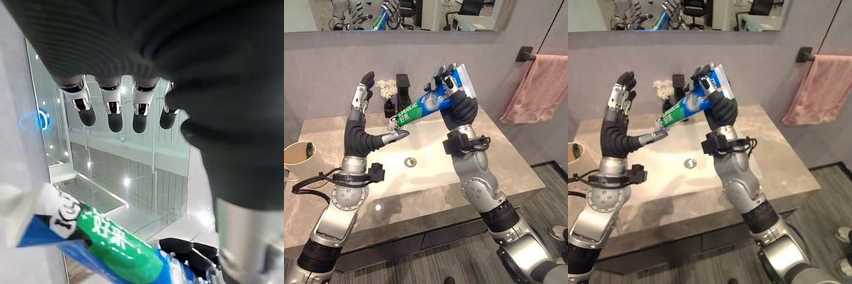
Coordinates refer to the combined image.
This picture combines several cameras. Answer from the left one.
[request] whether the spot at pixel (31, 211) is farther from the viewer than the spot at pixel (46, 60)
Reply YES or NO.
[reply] YES
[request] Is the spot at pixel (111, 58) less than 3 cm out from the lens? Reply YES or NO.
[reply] NO
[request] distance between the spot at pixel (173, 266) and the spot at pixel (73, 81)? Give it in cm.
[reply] 15.9 cm
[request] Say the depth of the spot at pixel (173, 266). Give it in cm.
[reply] 15.2 cm
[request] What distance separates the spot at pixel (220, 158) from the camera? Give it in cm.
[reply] 6.4 cm
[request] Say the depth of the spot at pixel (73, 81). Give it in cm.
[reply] 9.5 cm
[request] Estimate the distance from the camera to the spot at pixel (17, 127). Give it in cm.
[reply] 39.5 cm
